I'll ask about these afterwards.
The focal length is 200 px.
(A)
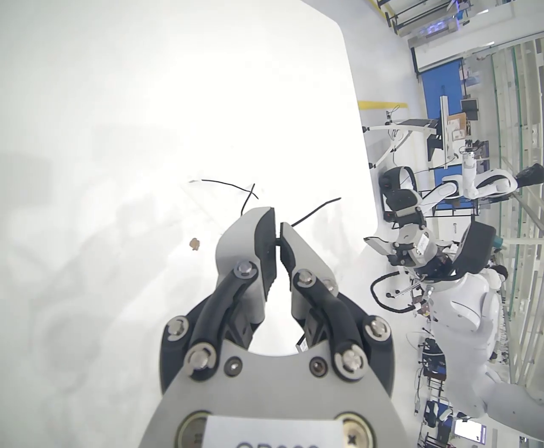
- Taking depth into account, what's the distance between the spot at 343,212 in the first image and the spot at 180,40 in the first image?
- Around 16.7 inches.
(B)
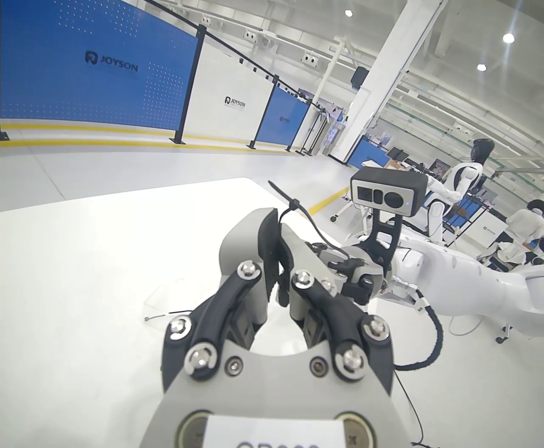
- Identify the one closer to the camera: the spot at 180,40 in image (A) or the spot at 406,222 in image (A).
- It's the spot at 180,40 in image (A).
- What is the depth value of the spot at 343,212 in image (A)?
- The depth is 19.3 inches.
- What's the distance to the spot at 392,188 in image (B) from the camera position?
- Maybe 7.6 inches.
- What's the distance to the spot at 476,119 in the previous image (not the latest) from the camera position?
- Approximately 123.3 inches.
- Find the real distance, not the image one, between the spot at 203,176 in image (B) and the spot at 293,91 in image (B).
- Close to 107.3 inches.
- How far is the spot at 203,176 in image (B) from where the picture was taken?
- Its depth is about 81.8 inches.
